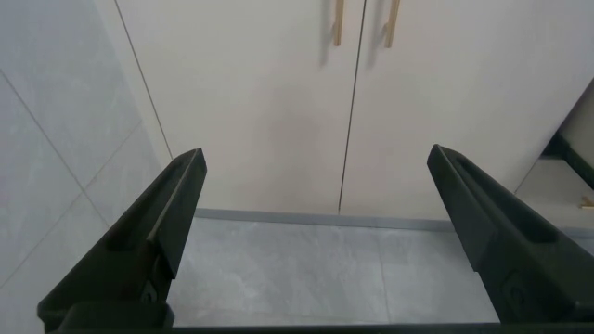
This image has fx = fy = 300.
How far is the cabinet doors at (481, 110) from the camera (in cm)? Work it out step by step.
Actual span: about 37.3 cm
Endpoints: (353, 110), (570, 110)
Span in pixels = 570 - 353 = 217 px
Distance = focal length * actual span / span in pixels = 300 * 37.3 / 217 = 51.6 cm
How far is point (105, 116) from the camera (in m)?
0.505
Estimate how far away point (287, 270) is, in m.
0.778
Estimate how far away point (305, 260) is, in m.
0.793
